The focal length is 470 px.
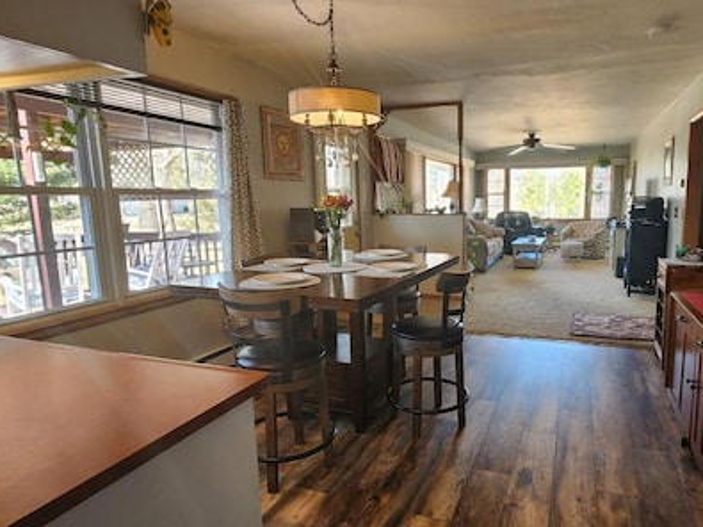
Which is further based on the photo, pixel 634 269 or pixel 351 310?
pixel 634 269

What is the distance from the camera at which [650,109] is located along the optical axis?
547 centimetres

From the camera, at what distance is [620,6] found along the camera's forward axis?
253cm

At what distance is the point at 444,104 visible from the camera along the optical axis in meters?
5.14

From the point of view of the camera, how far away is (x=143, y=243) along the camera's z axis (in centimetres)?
340

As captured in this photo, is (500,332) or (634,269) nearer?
(500,332)

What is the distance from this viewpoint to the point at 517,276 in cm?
673

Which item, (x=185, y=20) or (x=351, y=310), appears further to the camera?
(x=185, y=20)

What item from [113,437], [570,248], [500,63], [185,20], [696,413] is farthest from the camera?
[570,248]

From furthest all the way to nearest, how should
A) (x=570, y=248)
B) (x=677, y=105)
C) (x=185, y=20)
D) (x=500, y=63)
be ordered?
(x=570, y=248), (x=677, y=105), (x=500, y=63), (x=185, y=20)

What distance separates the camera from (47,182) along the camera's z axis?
9.37 ft

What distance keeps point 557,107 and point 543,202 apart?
521cm

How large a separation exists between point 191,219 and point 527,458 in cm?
285

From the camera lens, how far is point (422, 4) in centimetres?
265

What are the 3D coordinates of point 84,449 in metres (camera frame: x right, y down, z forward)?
(-0.40, 0.28, 0.78)

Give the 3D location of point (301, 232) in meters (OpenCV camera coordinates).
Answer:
(-0.42, -0.28, 4.33)

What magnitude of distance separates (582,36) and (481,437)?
271 cm

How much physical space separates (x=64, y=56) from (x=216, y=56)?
10.2 ft

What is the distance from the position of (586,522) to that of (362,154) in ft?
15.7

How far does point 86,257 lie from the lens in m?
3.07

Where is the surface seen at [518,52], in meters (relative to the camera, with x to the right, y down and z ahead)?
(1.28, -1.60, 3.43)

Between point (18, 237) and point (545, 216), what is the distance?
32.6 ft

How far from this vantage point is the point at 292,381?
2.06 meters
